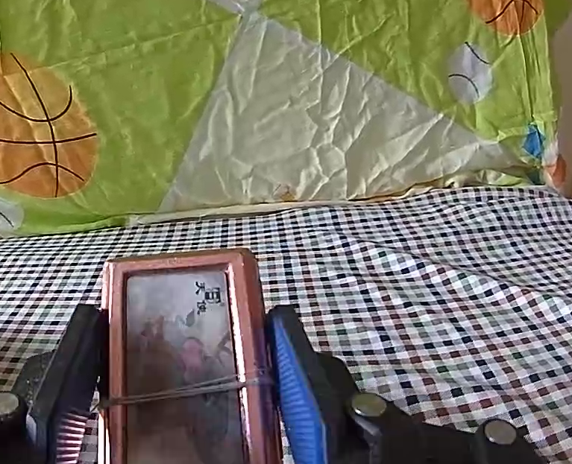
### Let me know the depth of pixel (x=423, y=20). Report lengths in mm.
440

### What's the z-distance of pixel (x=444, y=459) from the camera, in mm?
74

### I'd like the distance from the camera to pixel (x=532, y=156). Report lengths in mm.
506

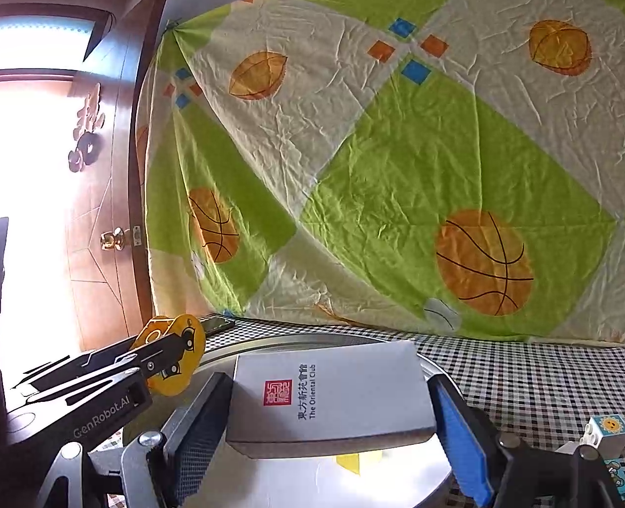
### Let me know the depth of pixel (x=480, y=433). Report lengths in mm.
63

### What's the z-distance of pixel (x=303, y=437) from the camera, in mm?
87

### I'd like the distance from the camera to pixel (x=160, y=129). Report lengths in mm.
660

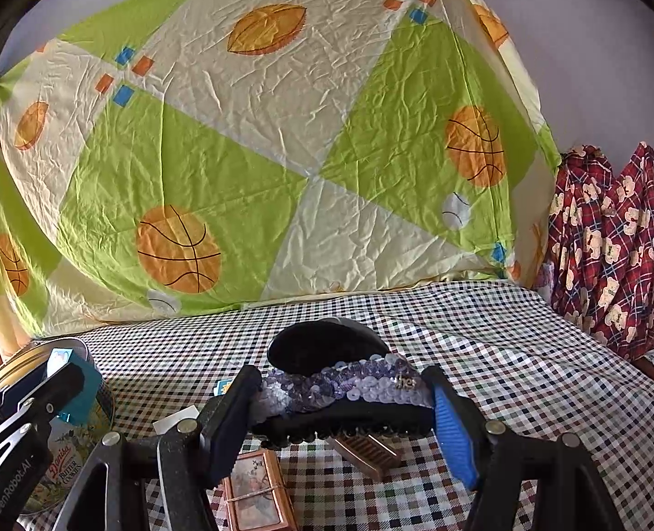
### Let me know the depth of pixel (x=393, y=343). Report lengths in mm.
330

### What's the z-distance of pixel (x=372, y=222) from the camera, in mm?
457

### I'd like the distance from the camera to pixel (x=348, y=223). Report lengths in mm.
453

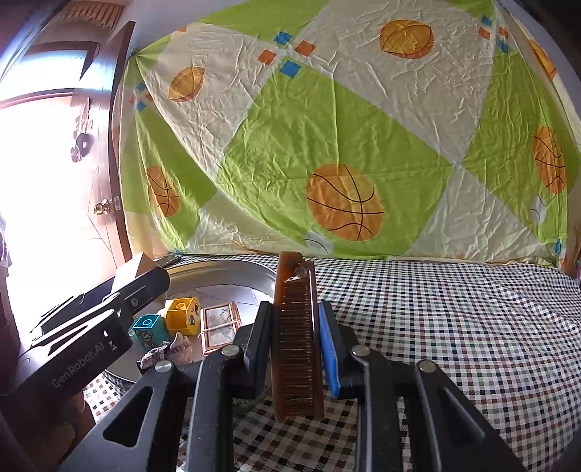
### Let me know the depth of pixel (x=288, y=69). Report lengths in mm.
364

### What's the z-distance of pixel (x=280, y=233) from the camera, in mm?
521

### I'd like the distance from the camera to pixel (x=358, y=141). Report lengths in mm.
379

